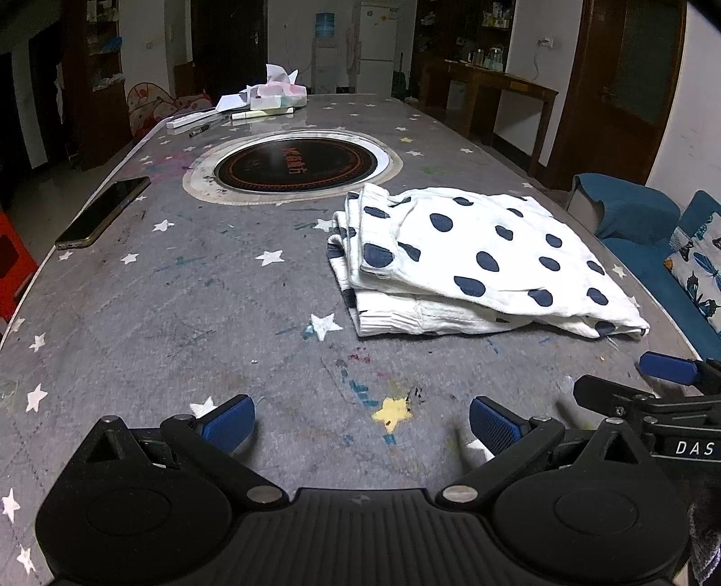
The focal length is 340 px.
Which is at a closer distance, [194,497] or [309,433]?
[194,497]

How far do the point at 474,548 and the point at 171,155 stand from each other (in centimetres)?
65.1

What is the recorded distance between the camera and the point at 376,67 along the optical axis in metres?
3.513

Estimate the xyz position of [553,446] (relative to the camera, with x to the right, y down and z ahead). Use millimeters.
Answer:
(55, 38, 81)

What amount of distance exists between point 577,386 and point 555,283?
9.8cm

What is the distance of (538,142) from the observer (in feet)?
6.919

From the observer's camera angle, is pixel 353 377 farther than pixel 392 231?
No

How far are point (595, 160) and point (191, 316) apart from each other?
9.182ft

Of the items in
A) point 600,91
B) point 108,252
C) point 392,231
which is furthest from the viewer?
point 600,91

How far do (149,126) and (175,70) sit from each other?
3.005ft

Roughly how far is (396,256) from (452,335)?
0.228 ft

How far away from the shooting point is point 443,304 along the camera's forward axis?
0.206 metres

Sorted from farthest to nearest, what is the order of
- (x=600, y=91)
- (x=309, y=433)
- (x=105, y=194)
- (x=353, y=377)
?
(x=600, y=91)
(x=105, y=194)
(x=353, y=377)
(x=309, y=433)

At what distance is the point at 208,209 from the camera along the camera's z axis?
332mm

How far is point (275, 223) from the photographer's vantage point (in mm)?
311

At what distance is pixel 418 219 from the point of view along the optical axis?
0.812 feet

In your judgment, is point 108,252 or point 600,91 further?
point 600,91

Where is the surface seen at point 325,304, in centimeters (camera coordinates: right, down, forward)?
(-2.7, -0.8, 23.9)

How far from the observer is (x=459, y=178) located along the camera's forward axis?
1.387ft

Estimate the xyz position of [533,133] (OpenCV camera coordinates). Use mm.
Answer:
(1382, -1480, 2155)

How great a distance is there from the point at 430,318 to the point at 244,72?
4.884 m

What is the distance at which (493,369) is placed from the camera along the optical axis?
0.207m

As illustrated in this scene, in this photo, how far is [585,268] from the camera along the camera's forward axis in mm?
252
